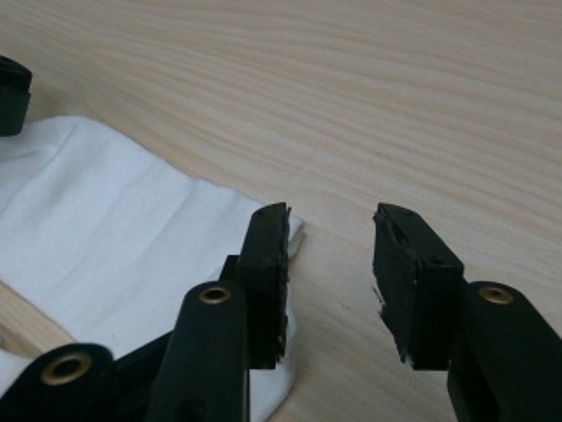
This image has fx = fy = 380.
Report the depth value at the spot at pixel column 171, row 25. Looking through the camera, the spot at pixel column 171, row 25 is about 9.8in away.
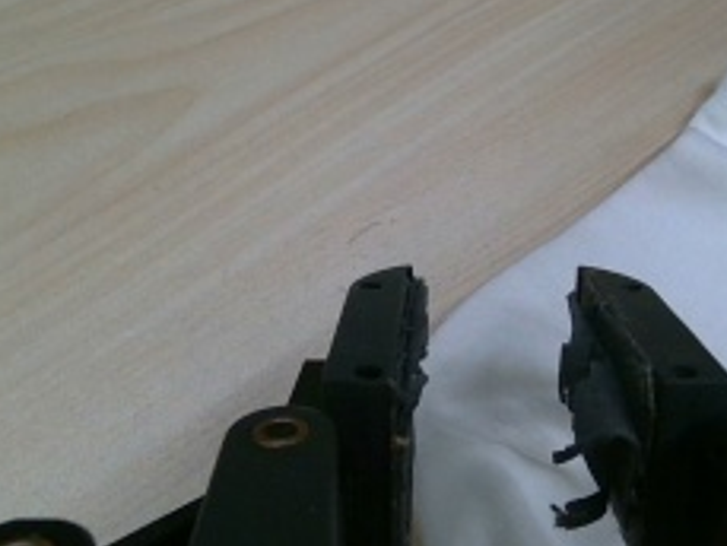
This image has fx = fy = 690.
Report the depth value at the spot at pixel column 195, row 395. Looking through the camera, the spot at pixel column 195, row 395 is about 5.5in away.
